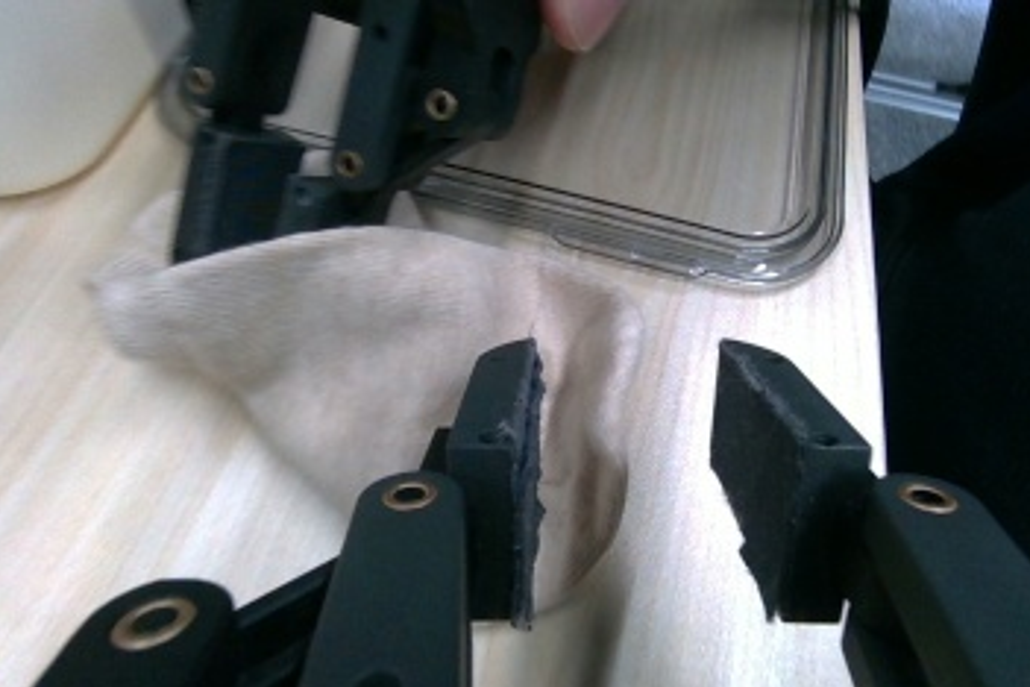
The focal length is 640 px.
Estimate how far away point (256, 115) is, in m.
0.137
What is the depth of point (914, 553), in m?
0.060
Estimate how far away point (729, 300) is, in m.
0.171
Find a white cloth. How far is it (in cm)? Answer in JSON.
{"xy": [335, 324], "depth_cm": 12.7}
